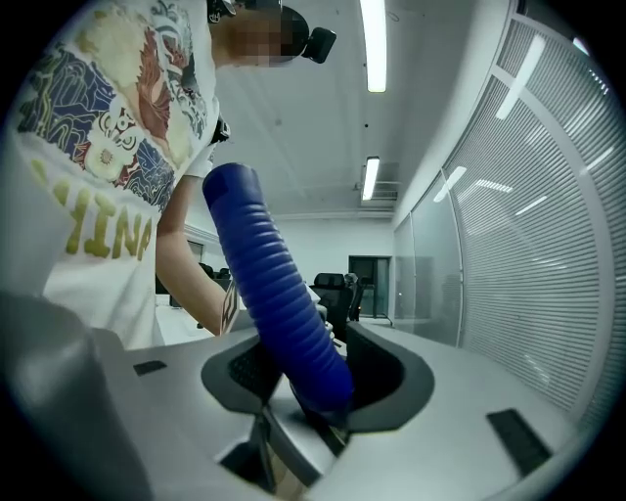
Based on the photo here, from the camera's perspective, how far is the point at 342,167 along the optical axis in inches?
138.28

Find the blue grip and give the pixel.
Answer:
(278, 295)

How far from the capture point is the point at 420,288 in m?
2.35

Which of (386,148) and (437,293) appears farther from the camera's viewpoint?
(386,148)

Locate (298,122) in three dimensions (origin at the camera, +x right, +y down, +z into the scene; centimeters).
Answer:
(-32.8, -248.0, 230.6)

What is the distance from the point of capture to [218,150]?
2927mm

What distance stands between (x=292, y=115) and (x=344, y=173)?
2035mm

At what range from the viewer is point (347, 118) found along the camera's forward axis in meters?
2.14

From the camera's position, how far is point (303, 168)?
3.70m

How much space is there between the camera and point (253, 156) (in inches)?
127.24

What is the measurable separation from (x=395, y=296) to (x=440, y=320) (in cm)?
247.3

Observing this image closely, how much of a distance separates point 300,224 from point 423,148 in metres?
3.76

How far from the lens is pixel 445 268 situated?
159.1cm

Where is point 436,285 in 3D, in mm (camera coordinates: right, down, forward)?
(1764, 498, 1769)

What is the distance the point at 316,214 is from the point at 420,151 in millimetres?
3176

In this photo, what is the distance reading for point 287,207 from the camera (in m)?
4.77

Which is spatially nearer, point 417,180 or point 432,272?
point 432,272

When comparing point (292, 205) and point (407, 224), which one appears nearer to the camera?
point (407, 224)
